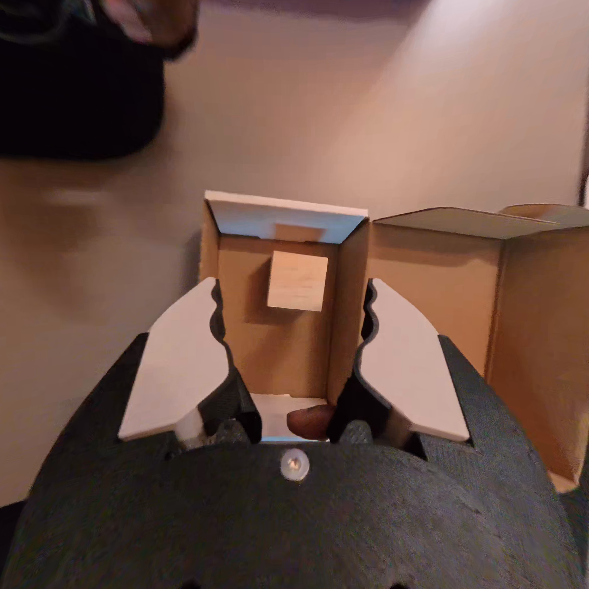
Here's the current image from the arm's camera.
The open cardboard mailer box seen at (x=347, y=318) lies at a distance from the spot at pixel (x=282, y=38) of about 226 mm.
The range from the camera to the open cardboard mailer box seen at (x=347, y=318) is 185 mm.
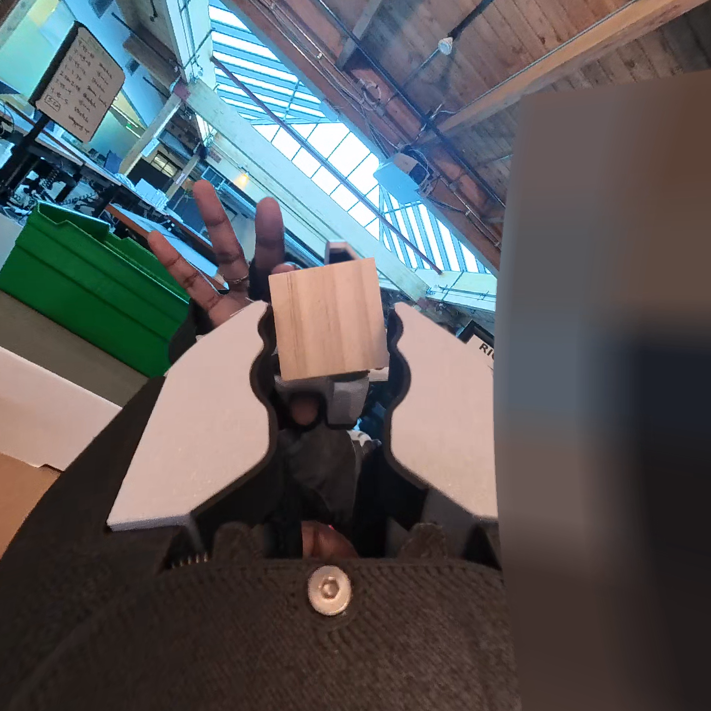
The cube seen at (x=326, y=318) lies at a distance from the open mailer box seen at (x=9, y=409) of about 209 mm.
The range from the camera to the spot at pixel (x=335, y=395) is 163 mm.
